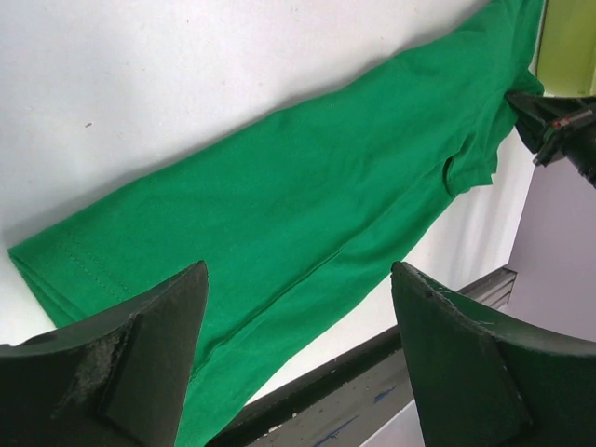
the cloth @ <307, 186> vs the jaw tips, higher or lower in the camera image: Higher.
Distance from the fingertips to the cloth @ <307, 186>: 130 mm.
